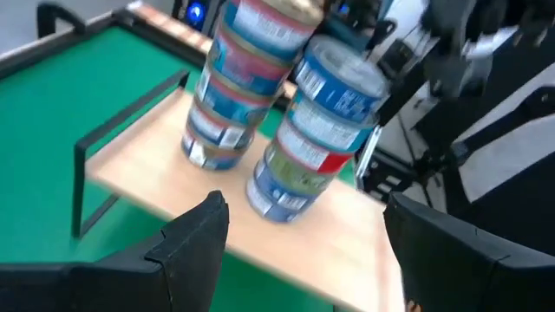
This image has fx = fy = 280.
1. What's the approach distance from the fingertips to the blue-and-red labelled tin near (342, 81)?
13.5 cm.
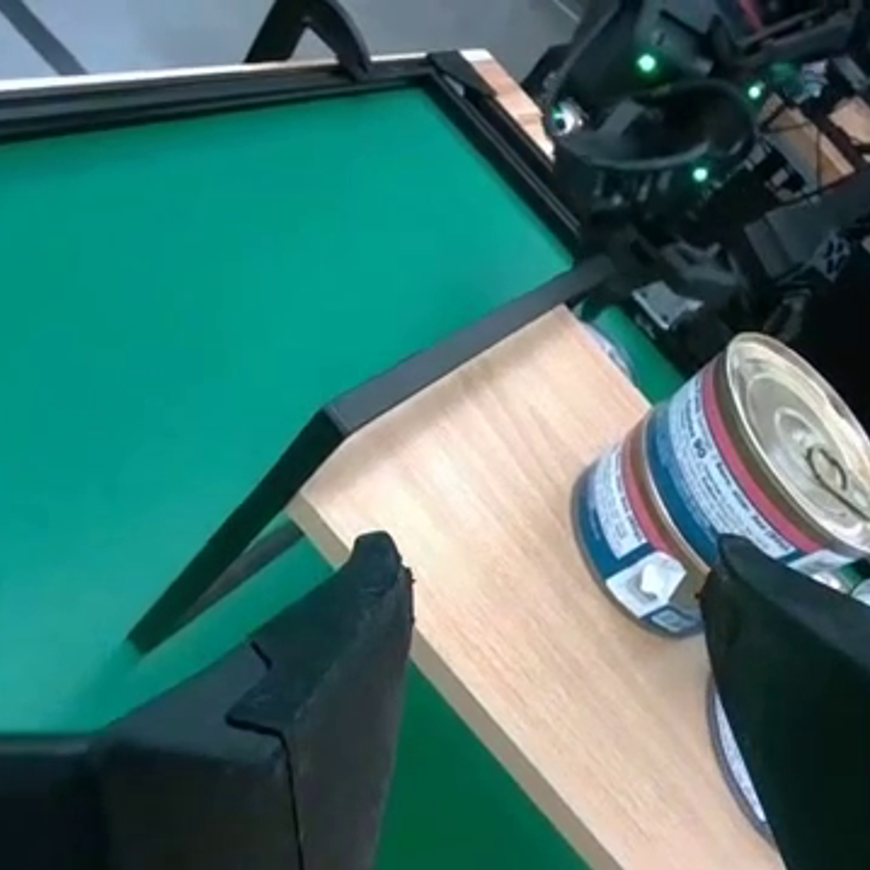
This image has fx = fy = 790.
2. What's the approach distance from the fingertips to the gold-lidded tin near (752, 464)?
12.9 cm.
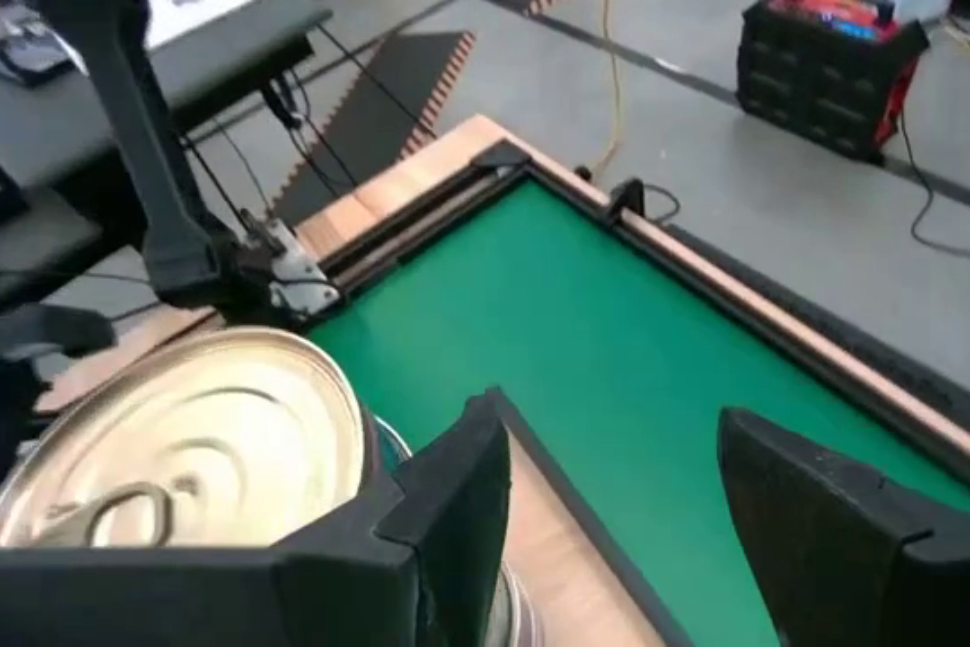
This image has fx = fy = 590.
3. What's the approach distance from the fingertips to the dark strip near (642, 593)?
13.6 cm.
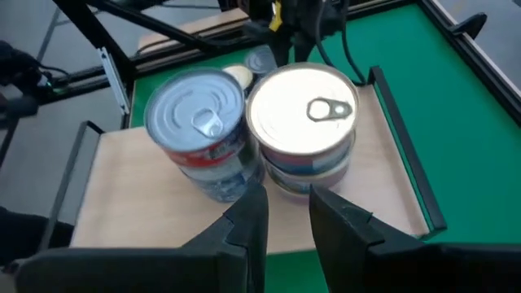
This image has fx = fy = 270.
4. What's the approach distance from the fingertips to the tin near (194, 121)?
11.2 cm.
